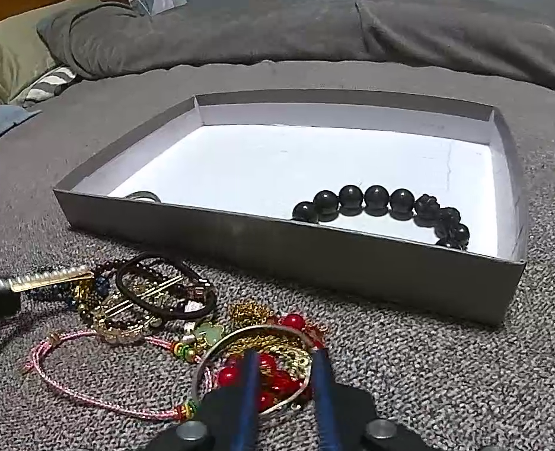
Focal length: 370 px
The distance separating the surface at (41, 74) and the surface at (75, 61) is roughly 6 inches.
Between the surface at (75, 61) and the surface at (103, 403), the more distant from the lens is the surface at (75, 61).
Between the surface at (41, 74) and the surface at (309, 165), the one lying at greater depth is the surface at (41, 74).
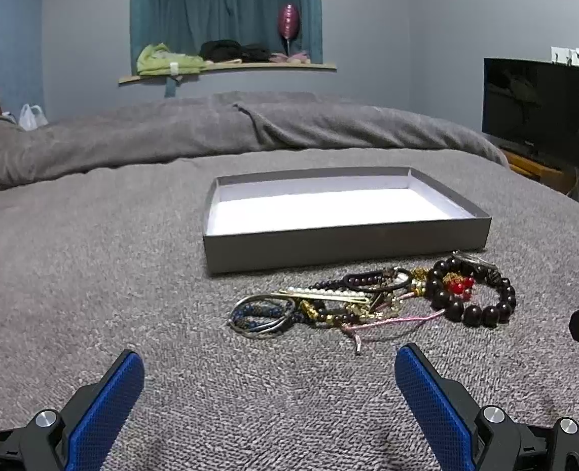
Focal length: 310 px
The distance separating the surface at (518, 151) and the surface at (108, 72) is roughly 104 inches.
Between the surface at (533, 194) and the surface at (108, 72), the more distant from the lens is the surface at (108, 72).
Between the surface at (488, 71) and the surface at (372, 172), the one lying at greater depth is the surface at (488, 71).
